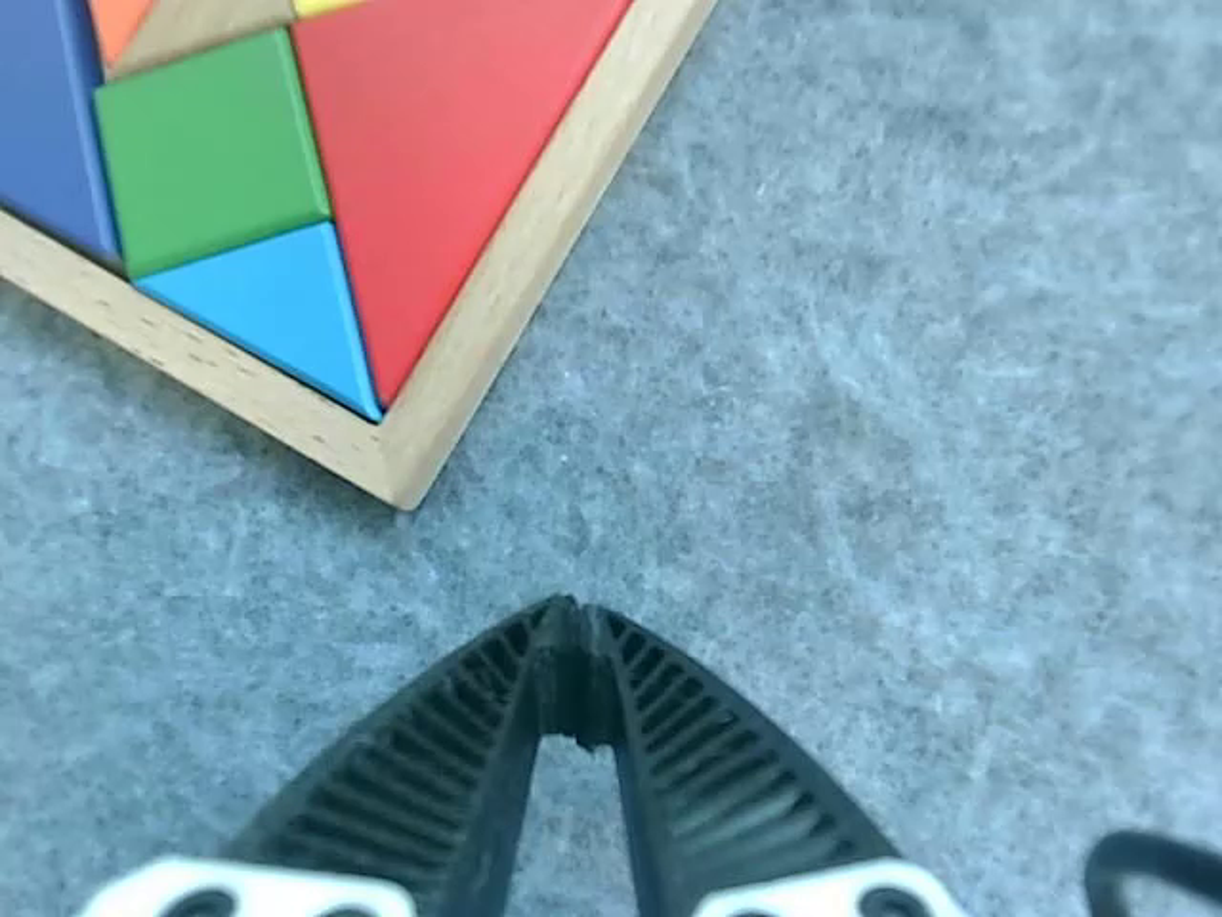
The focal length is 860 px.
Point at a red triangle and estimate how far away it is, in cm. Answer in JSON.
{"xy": [440, 96], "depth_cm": 14.0}
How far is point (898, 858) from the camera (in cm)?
7.9
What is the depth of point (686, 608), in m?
0.135
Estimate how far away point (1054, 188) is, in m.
0.141
